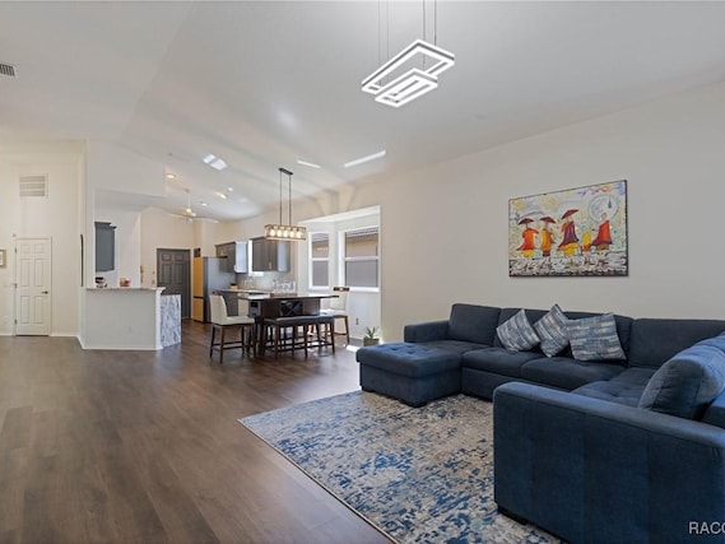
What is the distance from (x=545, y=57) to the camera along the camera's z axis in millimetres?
3256

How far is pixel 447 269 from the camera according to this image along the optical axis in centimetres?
558

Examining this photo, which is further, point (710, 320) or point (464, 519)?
point (710, 320)

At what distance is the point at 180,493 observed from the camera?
7.75 ft

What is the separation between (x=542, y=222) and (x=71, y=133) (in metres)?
7.48

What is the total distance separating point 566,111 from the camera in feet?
12.9

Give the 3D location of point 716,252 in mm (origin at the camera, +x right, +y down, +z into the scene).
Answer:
(2952, -159, 3257)

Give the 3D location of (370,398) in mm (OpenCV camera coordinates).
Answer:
(80, 1275, 4066)

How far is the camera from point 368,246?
8031mm

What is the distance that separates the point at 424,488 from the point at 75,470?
7.35 ft

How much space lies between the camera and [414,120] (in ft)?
15.1

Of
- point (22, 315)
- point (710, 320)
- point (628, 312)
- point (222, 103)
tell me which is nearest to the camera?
point (710, 320)

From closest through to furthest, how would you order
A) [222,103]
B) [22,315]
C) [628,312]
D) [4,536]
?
[4,536] → [628,312] → [222,103] → [22,315]

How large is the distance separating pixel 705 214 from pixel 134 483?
471cm

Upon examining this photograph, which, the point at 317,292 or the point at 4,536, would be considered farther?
the point at 317,292

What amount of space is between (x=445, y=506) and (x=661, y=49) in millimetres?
3524

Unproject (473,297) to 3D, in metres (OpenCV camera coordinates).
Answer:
(1.46, 0.34, 5.23)

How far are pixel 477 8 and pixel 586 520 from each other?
3.26 metres

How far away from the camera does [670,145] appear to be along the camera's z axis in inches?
138

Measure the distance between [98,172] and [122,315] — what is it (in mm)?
2580

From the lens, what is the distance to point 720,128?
3221 mm

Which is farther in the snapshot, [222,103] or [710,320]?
[222,103]

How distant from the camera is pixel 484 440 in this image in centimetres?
298
